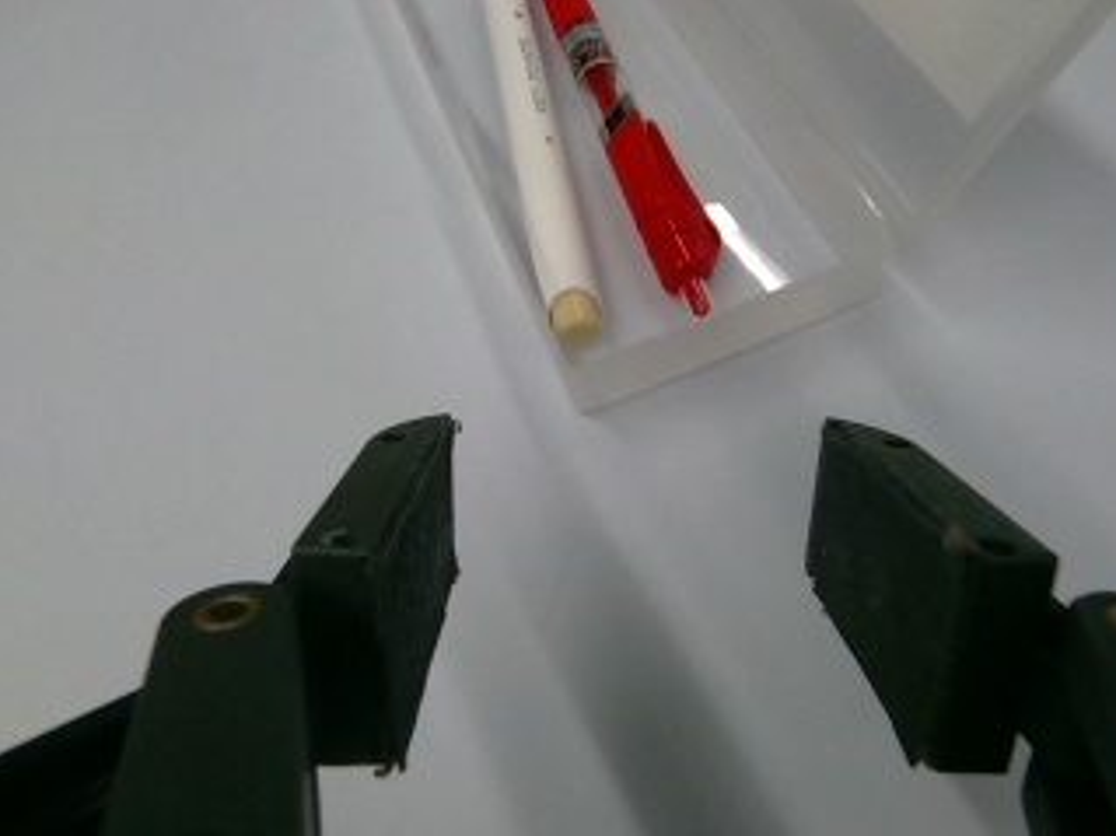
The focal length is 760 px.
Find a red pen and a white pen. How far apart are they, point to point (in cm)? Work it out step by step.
Red pen: pixel (676, 229), depth ≈ 16.7 cm
White pen: pixel (547, 194), depth ≈ 17.7 cm
Offset across the image ≈ 3.0 cm
Depth offset = 17.7 - 16.7 = 1.0 cm
Straight-line distance = sqrt(offset across the image^2 + depth offset^2) = sqrt(3.0^2 + 1.0^2) = 3.2 cm
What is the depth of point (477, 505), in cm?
15.7
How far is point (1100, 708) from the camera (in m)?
0.058
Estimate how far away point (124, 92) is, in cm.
23.1
